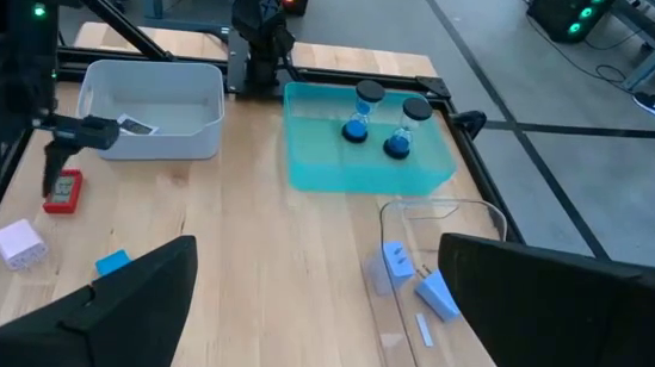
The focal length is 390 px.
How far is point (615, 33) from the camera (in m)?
3.156
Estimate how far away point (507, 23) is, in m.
3.084
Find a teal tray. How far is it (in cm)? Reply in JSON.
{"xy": [358, 168], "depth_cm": 56.2}
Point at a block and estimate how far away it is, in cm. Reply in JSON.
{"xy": [22, 248], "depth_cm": 43.9}
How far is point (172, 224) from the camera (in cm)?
51.9
